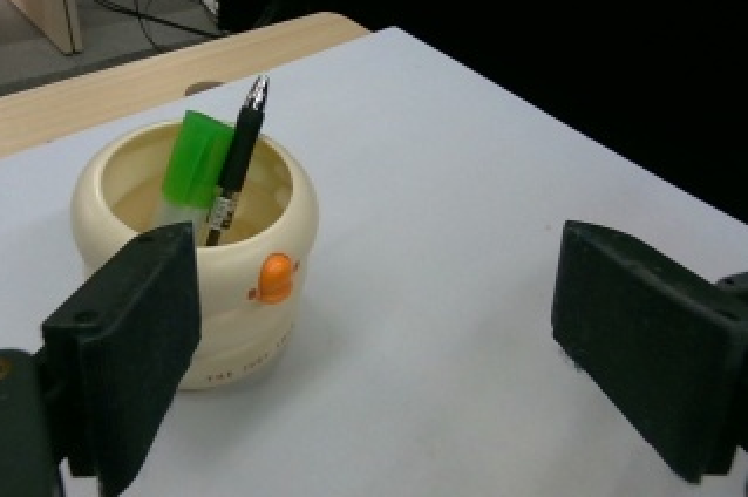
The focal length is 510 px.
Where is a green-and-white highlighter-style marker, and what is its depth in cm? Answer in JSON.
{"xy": [200, 146], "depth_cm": 22.2}
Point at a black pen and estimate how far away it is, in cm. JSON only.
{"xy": [252, 109], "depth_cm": 22.7}
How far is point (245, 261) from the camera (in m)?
0.188
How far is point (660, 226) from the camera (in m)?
0.410
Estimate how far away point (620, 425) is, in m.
0.277
